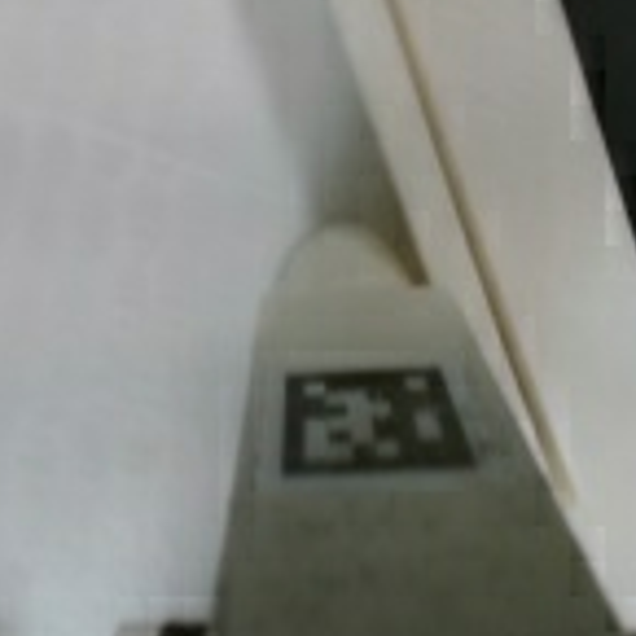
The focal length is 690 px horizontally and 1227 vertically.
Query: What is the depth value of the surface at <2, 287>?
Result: roughly 135 millimetres
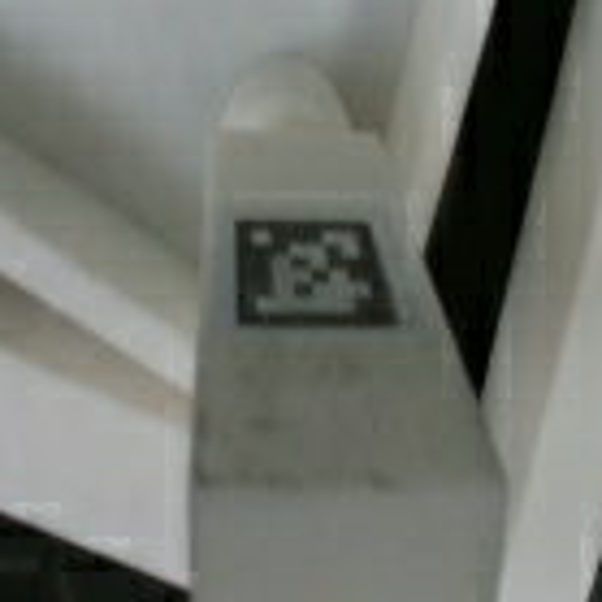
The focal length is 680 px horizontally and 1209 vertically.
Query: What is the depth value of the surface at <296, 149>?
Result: roughly 115 millimetres
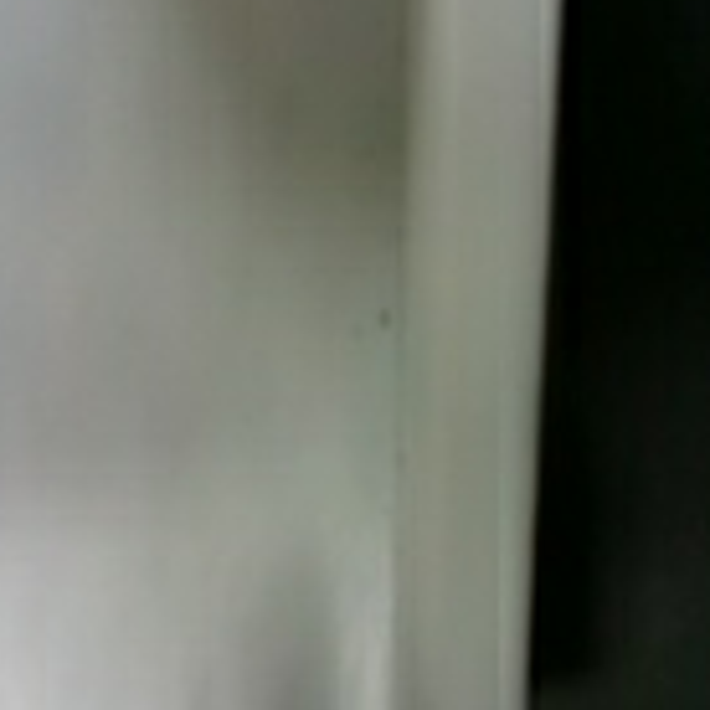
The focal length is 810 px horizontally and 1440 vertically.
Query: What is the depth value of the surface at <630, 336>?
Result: roughly 86 millimetres
